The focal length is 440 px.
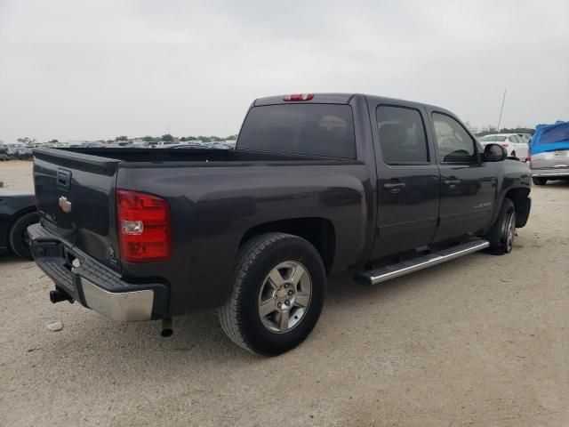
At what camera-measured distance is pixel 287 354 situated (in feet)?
10.0

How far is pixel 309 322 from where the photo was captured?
315 centimetres

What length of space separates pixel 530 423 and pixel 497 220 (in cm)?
346

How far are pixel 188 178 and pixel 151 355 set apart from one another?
137 centimetres

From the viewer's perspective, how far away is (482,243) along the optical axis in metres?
4.96

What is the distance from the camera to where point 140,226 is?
2318 mm

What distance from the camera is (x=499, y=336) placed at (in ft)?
10.9

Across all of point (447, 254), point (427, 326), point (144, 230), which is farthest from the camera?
point (447, 254)

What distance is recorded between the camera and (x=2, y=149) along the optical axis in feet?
144

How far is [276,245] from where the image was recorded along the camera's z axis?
111 inches

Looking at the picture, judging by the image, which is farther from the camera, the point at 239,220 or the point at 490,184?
the point at 490,184

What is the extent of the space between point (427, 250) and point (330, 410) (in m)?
2.44

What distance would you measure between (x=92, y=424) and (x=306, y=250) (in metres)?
1.58

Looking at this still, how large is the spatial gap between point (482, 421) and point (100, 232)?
2.33 metres

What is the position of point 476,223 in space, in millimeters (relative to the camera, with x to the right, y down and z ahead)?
(2085, 111, 4836)

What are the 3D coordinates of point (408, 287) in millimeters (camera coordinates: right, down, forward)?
(1229, 735, 4402)

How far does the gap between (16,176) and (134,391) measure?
19.7 meters

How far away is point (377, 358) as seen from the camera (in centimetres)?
300

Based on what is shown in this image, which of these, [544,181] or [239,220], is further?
[544,181]

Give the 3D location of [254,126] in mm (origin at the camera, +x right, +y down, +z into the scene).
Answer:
(-300, -872, 4473)

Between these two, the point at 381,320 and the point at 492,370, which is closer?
the point at 492,370

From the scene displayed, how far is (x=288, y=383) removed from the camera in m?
2.70

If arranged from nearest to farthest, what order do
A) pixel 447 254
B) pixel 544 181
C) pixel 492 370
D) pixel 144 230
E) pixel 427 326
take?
pixel 144 230
pixel 492 370
pixel 427 326
pixel 447 254
pixel 544 181
